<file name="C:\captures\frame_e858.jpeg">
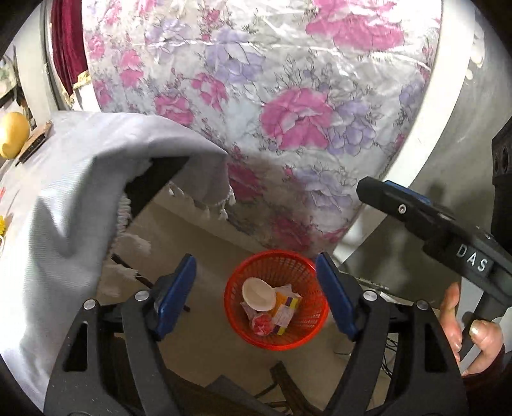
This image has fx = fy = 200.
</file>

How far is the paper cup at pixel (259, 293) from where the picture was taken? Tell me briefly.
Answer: That's 0.395 m.
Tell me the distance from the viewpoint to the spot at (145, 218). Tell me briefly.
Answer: Approximately 0.960 m.
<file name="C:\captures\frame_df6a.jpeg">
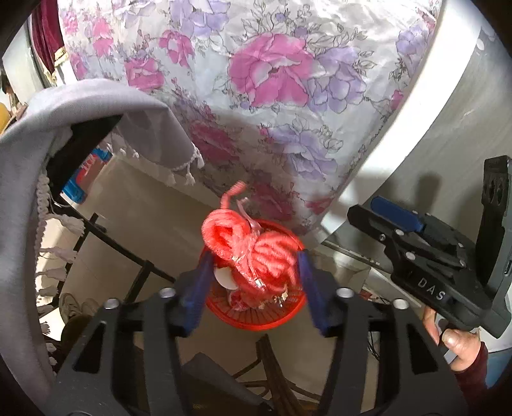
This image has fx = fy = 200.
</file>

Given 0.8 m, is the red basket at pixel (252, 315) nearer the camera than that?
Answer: yes
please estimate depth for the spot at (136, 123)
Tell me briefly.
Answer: Estimated at 0.145 m.
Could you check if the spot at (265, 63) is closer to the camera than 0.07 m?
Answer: no
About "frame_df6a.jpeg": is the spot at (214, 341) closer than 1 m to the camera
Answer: yes
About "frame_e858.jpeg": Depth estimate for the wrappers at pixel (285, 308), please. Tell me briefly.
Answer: It's roughly 0.402 m from the lens.
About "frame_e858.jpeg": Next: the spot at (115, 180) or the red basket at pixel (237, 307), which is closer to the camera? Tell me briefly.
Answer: The spot at (115, 180) is closest.
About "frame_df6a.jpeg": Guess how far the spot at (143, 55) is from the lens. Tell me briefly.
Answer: Roughly 0.229 m from the viewpoint.
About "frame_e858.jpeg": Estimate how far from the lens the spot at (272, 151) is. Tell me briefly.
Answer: I'd say 0.318 m.
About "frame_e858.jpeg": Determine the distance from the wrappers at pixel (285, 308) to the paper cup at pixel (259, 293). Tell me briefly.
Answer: It comes to 0.076 m.
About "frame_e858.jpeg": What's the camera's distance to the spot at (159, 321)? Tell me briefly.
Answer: Close to 0.061 m.
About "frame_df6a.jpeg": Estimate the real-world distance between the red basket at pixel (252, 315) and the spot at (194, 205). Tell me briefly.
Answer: It's about 0.620 m.
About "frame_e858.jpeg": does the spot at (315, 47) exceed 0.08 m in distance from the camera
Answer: yes
